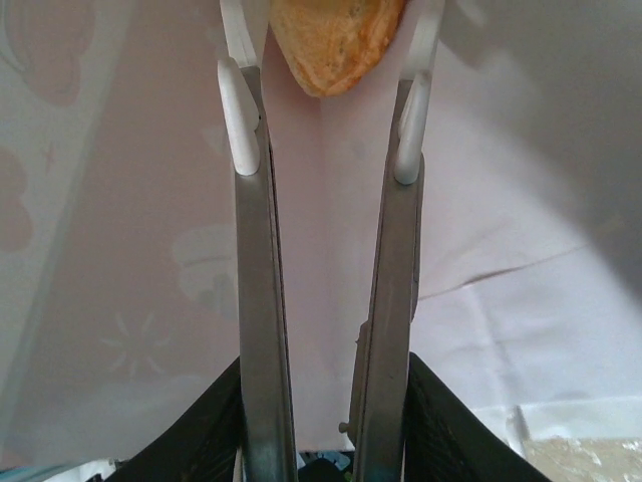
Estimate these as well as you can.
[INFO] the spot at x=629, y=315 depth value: 143 mm
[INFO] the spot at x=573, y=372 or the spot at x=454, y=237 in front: The spot at x=573, y=372
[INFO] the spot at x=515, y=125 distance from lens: 169 mm
